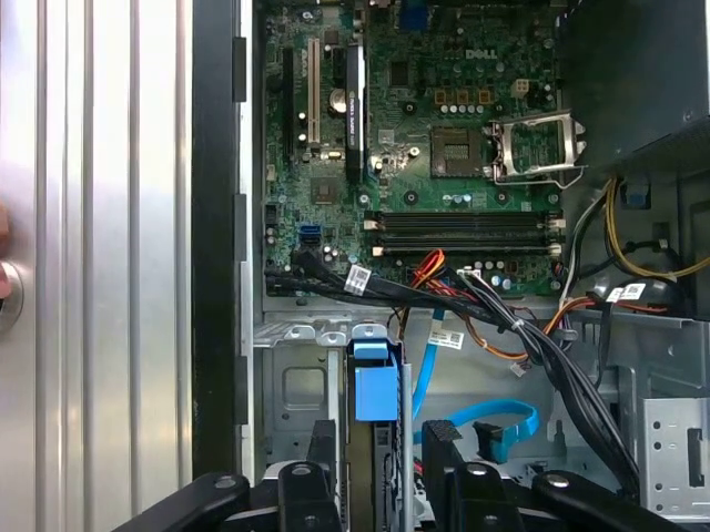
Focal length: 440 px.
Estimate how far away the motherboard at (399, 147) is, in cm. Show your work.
Physical size ≈ 24.1 cm
Opposite edges: (267, 147), (563, 149)
Size in the image = √((563 - 267)² + (149 - 147)²) = 296 px
Depth = focal length × physical size / size in the image = 440 × 24.1 / 296 = 35.8 cm
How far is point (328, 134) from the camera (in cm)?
36.2
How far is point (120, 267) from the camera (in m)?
0.376
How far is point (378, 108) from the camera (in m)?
0.367
